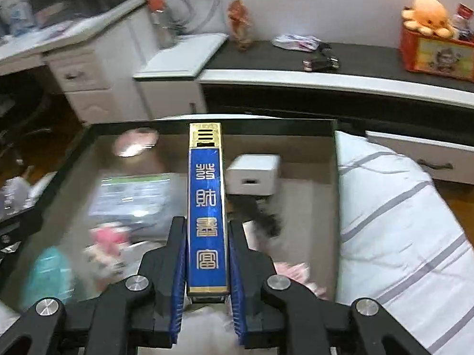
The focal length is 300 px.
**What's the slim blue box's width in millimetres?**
14 millimeters

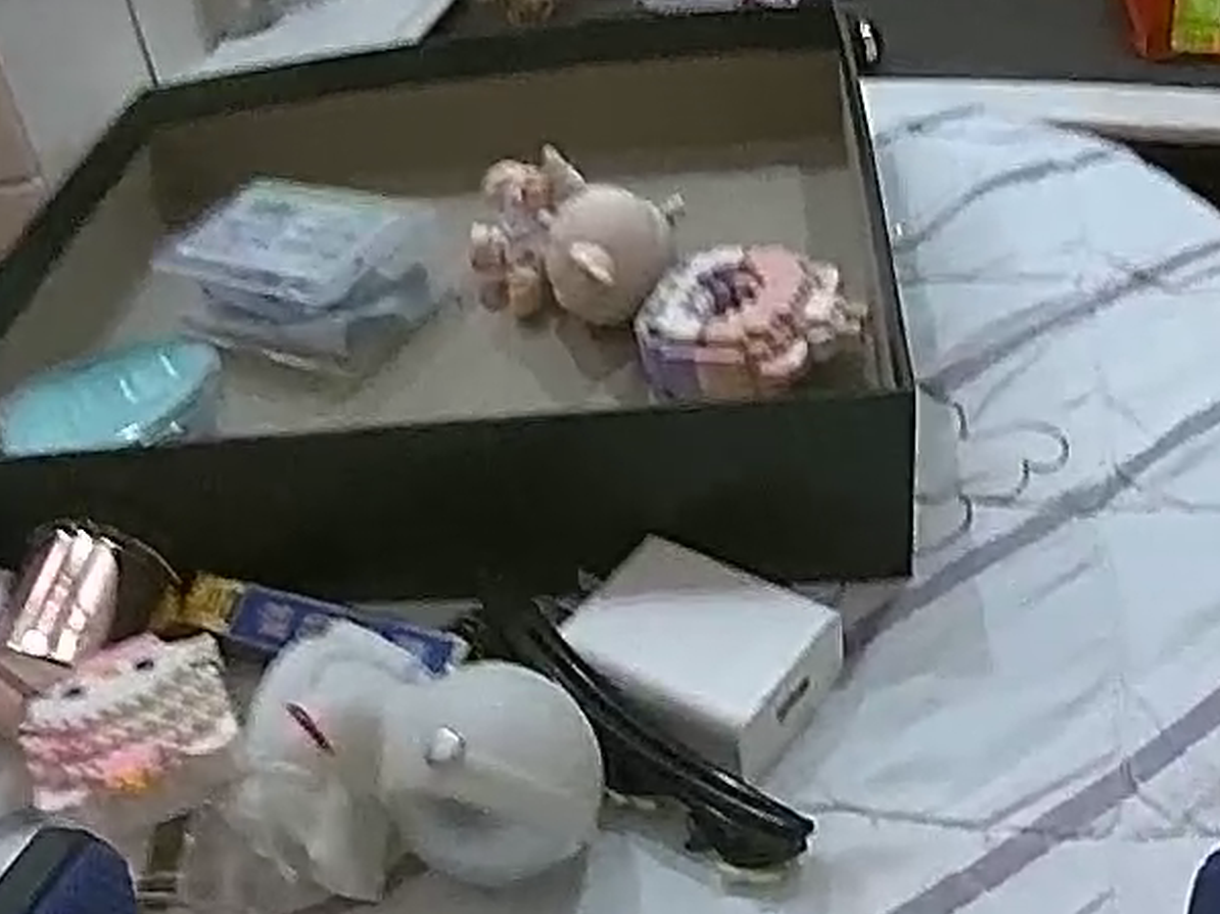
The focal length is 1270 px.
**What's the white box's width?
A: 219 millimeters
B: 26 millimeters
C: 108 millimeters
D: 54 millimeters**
D

